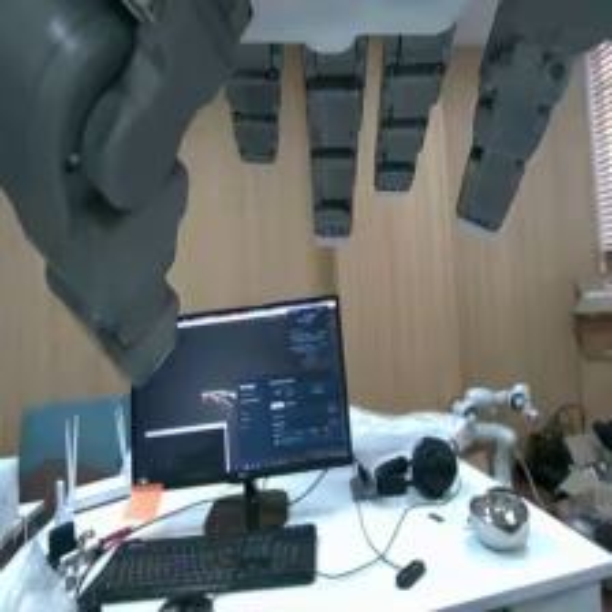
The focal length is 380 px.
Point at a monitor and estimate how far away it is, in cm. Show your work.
Location: (244, 394)
Endpoints: (134, 405), (346, 386)
Size in pixels = √((346 - 134)² + (405 - 386)²) = 213 px
True size ≈ 54.5 cm
Depth = focal length × true size / size in pixels = 380 × 54.5 / 213 = 97.2 cm
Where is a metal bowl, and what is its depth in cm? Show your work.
Location: (501, 520)
Endpoints: (476, 533), (525, 508)
Size in pixels = √((525 - 476)² + (533 - 508)²) = 55 px
True size ≈ 10.6 cm
Depth = focal length × true size / size in pixels = 380 × 10.6 / 55 = 73.2 cm
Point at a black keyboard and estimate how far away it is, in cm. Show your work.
Location: (137, 569)
Endpoints: (99, 574), (314, 554)
Size in pixels = √((314 - 99)² + (574 - 554)²) = 216 px
True size ≈ 44.3 cm
Depth = focal length × true size / size in pixels = 380 × 44.3 / 216 = 77.9 cm
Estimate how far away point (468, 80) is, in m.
3.217
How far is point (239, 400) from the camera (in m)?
0.960
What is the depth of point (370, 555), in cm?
75.0
